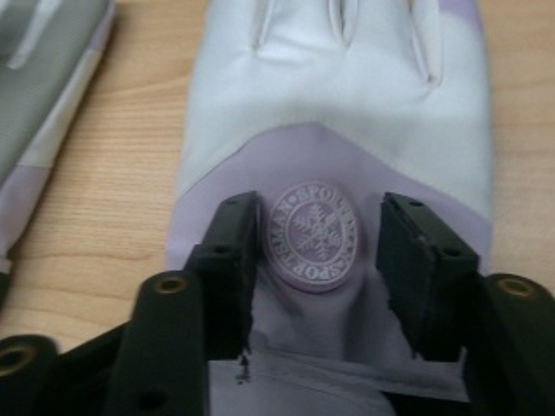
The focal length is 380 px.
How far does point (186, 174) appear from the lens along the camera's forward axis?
114 millimetres

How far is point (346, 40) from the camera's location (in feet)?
0.374

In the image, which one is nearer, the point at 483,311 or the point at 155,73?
the point at 483,311

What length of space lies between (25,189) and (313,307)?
13.2 cm

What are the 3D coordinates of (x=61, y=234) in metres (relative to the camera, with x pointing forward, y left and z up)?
(0.160, 0.091, -0.011)

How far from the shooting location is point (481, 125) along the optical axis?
102mm

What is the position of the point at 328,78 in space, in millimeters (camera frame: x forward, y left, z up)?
(109, -15, 37)

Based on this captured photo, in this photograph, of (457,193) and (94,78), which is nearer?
(457,193)

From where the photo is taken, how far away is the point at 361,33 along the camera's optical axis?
11.5 centimetres

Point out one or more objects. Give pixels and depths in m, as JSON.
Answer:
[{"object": "round snowflake badge", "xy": [314, 236], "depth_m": 0.095}]

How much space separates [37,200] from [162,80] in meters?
0.079

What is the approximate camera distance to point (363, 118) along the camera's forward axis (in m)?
0.102

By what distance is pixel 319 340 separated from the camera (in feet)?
0.296

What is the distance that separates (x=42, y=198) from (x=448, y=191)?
165 millimetres

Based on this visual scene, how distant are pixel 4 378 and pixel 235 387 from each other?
49 millimetres

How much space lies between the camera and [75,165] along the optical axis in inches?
6.77

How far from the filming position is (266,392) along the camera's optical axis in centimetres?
8.8

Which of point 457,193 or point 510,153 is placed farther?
point 510,153
